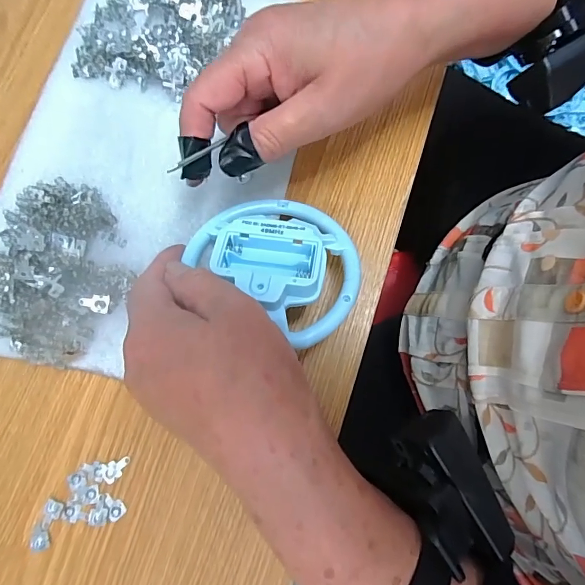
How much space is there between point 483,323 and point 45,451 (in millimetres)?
289

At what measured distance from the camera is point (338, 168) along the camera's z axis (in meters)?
0.290

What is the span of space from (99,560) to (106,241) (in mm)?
186

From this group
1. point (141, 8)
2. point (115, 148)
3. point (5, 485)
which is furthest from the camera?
point (141, 8)

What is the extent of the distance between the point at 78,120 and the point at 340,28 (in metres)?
0.200

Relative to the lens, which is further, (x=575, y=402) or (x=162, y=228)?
(x=162, y=228)

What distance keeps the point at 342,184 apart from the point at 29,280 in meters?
0.209

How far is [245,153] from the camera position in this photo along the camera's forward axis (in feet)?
0.714

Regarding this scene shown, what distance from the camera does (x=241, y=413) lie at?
0.521ft

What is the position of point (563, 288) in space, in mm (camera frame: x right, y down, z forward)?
(157, -2, 237)

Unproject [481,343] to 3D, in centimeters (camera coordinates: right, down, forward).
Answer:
(12.9, 3.5, 27.9)

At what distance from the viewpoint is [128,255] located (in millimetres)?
259

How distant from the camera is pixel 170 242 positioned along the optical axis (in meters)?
0.264

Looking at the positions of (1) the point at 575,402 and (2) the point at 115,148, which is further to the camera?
(2) the point at 115,148

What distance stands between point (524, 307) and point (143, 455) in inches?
9.66

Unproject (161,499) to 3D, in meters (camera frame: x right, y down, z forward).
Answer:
(-0.076, 0.119, 0.234)

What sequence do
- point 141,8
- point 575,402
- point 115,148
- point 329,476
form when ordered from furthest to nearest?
1. point 141,8
2. point 115,148
3. point 575,402
4. point 329,476

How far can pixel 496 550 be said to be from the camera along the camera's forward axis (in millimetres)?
199

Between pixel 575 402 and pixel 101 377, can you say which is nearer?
pixel 575 402

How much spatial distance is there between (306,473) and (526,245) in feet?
0.699

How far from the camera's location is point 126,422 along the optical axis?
0.244 m

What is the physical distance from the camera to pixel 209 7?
11.92 inches

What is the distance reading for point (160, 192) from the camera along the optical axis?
0.890ft
